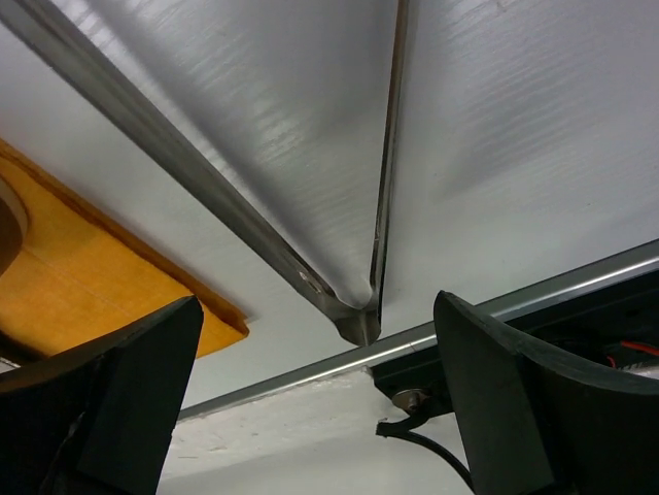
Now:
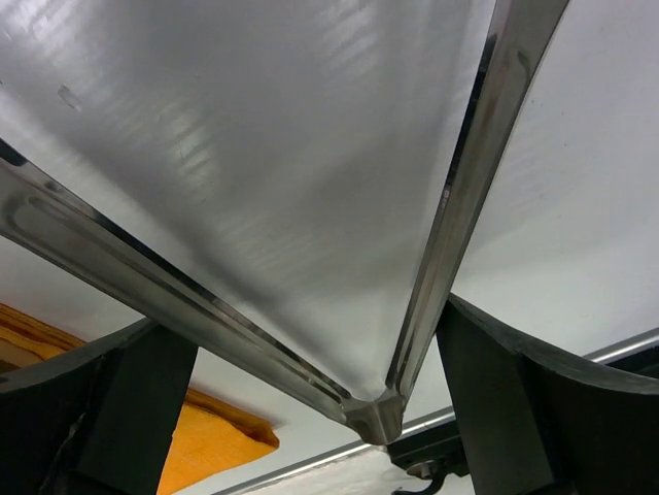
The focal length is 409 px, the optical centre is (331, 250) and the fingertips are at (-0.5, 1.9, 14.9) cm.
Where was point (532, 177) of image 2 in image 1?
out of view
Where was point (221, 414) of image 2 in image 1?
[192, 289]
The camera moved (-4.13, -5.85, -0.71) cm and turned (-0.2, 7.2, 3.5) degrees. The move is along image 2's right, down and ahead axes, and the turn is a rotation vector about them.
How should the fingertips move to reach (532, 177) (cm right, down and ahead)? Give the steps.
Match in image 1: out of view, so can't triangulate
Depth by eye ≈ 13.3 cm
Right of the camera = (x - centre x) · depth / focal length = (532 - 331) · 13.3 / 409 = 6.5 cm
Down from the camera = (y - centre y) · depth / focal length = (177 - 250) · 13.3 / 409 = -2.4 cm
Offset = (right, down, depth) - fingertips = (6.5, -2.4, 13.3) - (-0.5, 1.9, 14.9) = (7.0, -4.3, -1.6) cm
Would the fingertips close on that exact spot? no
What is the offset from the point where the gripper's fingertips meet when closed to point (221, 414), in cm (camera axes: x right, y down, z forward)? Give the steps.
Match in image 1: (192, 289)
Lens distortion: small
With the camera's turn undone = (192, 289) rotated by (0.2, -7.2, -3.5) degrees = (135, 300)
Shift in y = 300 - 414 = -114 px
Pixels from centre = 300 - 250 = 50 px
Depth = (focal length · move down - pixels from centre · move ahead) / shift = (409 · (-5.85) - 50 · (-0.71)) / (-114) = (-2392.65 - (-35.5)) / (-114) = -2357.15 / (-114) = 20.7 cm
Right of the camera = (x - centre x) · depth / focal length = (221 - 331) · 20.7 / 409 = -5.6 cm
Down from the camera = (y - centre y) · depth / focal length = (414 - 250) · 20.7 / 409 = 8.3 cm
Offset = (right, down, depth) - fingertips = (-5.6, 8.3, 20.7) - (-0.5, 1.9, 14.9) = (-5.1, 6.4, 5.8) cm
Would the fingertips close on that exact spot? no
